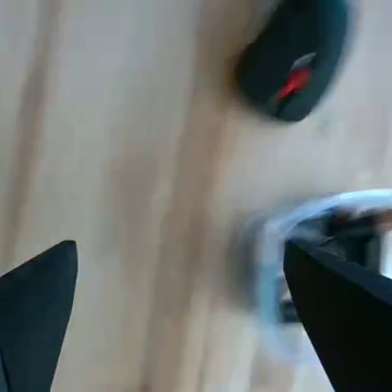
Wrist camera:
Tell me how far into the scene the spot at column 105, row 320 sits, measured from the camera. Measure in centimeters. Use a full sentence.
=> In camera coordinates, the spot at column 105, row 320 has a depth of 19.7 centimeters.
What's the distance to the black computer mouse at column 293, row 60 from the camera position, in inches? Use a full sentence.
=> The camera sees the black computer mouse at column 293, row 60 at a depth of 8.3 inches.
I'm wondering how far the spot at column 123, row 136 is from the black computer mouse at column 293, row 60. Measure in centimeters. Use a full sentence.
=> Going straight from the black computer mouse at column 293, row 60 to the spot at column 123, row 136 covers 10.7 centimeters.
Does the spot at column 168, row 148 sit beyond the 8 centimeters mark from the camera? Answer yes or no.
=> yes
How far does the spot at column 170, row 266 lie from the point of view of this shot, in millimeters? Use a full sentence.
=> In this image, the depth of the spot at column 170, row 266 is roughly 215 millimeters.
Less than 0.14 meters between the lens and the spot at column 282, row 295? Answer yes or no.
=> no
